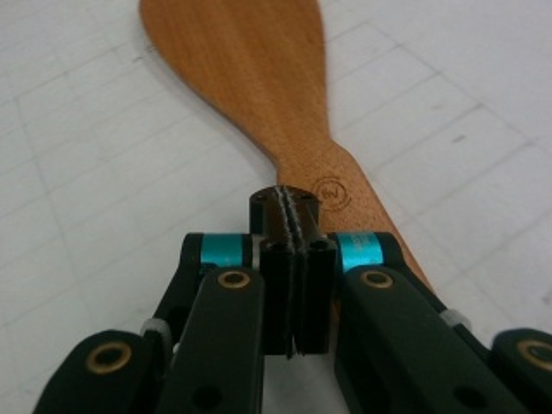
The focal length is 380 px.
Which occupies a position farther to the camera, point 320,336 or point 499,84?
point 499,84

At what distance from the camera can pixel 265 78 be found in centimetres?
13.7

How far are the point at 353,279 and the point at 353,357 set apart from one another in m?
0.014

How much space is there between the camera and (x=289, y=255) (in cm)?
7.1

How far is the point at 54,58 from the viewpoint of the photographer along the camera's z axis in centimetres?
16.4

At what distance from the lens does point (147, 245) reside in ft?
0.377

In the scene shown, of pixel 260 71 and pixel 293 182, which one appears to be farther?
pixel 260 71

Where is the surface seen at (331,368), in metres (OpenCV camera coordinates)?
(0.014, 0.040, 0.096)

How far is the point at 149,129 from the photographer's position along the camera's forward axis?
0.454 ft

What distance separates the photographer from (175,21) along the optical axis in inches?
6.49

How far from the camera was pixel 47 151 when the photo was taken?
5.39 inches

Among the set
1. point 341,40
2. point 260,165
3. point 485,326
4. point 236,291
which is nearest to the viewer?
point 236,291

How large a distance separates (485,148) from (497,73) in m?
0.035

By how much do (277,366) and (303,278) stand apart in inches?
1.39

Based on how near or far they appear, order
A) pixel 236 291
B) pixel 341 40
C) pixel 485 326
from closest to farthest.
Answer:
pixel 236 291, pixel 485 326, pixel 341 40

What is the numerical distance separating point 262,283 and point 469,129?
0.323ft

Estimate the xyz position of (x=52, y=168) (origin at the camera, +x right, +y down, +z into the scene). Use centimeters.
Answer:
(-8.3, -1.4, 13.2)

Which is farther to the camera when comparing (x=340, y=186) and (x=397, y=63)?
(x=397, y=63)

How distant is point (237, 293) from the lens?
0.063 metres

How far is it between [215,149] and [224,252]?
62mm

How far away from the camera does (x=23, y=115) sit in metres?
0.148

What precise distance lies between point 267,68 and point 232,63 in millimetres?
15

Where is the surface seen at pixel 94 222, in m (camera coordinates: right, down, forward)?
(-0.061, 0.005, 0.120)
